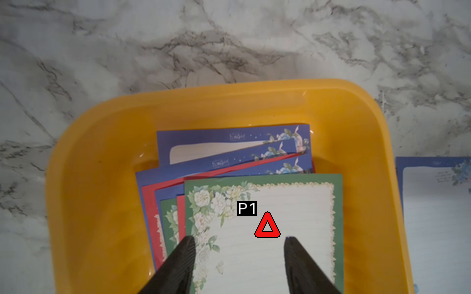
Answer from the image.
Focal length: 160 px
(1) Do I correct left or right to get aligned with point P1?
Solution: right
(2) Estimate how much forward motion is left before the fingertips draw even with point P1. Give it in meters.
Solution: 0.065
